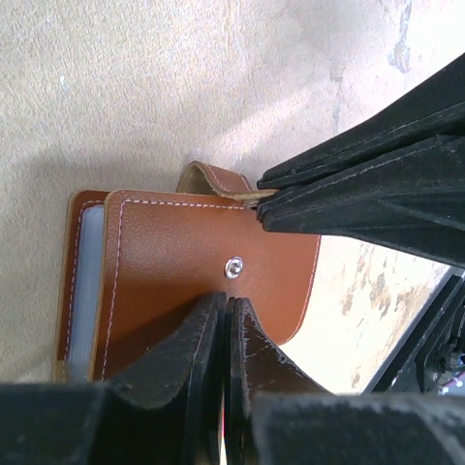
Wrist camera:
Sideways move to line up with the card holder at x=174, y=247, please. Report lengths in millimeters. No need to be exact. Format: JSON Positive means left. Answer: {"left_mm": 15}
